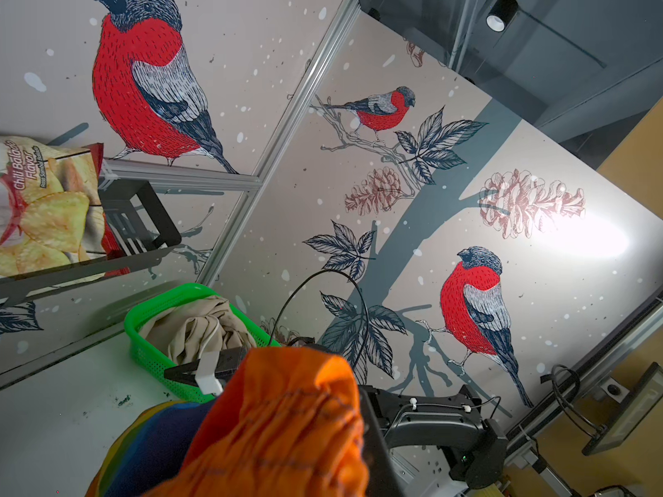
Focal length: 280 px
Give the depth of the surface at (357, 425) relative to the camera. Use a full sentence.
The surface at (357, 425) is at a depth of 8 centimeters.
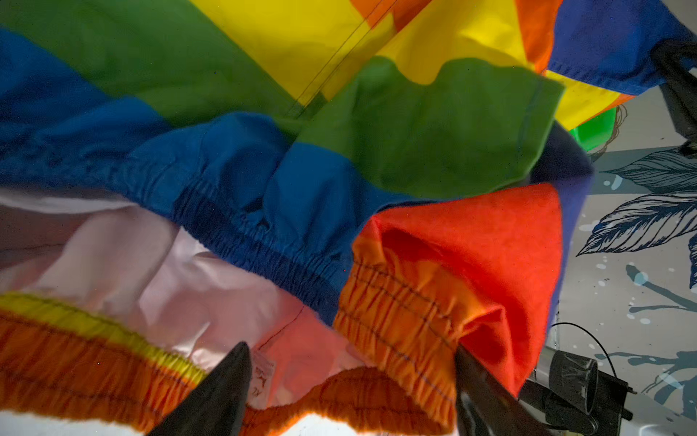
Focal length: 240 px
Give the depth of the surface at (327, 23) relative to the camera. Use a full sentence.
The surface at (327, 23) is at a depth of 16 centimeters.
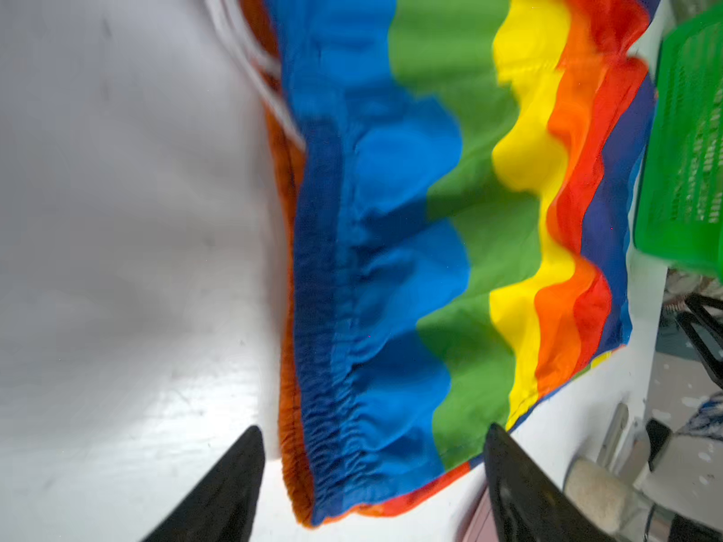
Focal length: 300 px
Give the depth of the surface at (453, 291) relative to the camera. Use a full sentence.
The surface at (453, 291) is at a depth of 15 centimeters.
